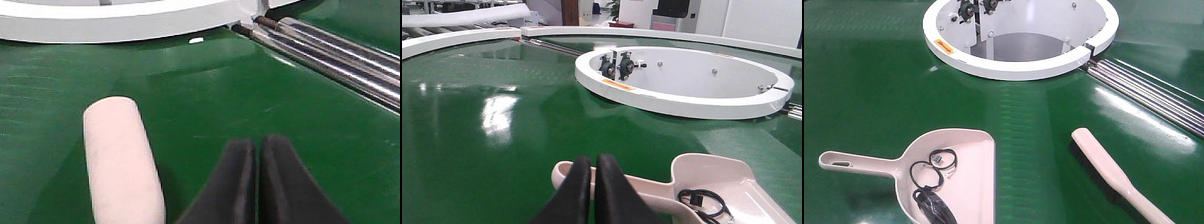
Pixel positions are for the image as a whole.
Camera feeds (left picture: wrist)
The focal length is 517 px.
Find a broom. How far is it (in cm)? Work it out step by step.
Position in the image: (123, 179)
Opposite edges: (90, 192), (159, 178)
Size in the image = sqrt((159 - 90)**2 + (192 - 178)**2) = 70 px
Actual size ~ 3.9 cm
Distance from the camera = focal length * actual size / size in the image = 517 * 3.9 / 70 = 28.8 cm
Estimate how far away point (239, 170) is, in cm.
9.8
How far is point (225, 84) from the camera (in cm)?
51.7
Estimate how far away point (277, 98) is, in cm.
48.9
